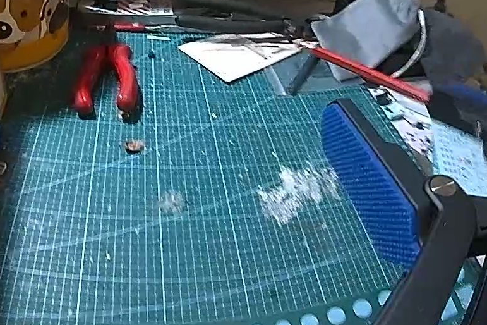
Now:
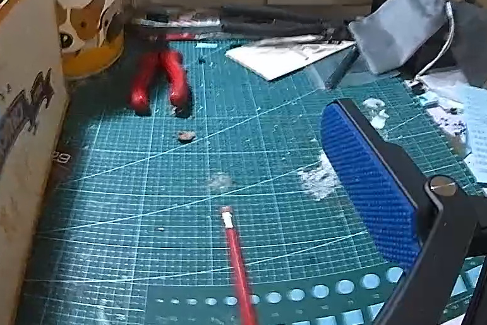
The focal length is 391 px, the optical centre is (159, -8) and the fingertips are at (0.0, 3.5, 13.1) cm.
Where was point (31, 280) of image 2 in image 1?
out of view
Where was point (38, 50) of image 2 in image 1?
out of view
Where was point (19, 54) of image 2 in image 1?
out of view
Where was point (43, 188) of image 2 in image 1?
out of view
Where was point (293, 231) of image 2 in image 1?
[252, 260]
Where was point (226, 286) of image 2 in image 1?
[181, 323]
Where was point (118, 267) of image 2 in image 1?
[62, 300]
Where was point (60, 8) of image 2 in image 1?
out of view
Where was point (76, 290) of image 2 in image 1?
out of view
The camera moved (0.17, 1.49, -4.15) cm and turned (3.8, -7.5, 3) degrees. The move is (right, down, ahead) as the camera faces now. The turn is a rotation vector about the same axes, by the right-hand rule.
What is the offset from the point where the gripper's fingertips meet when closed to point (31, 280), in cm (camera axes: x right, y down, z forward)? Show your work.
In image 1: out of view, so can't triangulate
Depth ≈ 18.5 cm
Right of the camera ≈ -8.0 cm
Down from the camera ≈ 17.9 cm
Offset = (right, down, depth) - fingertips = (-8.0, 17.9, 18.5) - (0.0, 3.5, 13.1) = (-8.0, 14.4, 5.4) cm
Between the fingers? no
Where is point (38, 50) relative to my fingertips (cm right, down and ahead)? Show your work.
In image 1: out of view, so can't triangulate
Depth ≈ 28.1 cm
Right of the camera ≈ -9.1 cm
Down from the camera ≈ 4.3 cm
Offset = (right, down, depth) - fingertips = (-9.1, 4.3, 28.1) - (0.0, 3.5, 13.1) = (-9.1, 0.8, 15.0) cm
Between the fingers? no
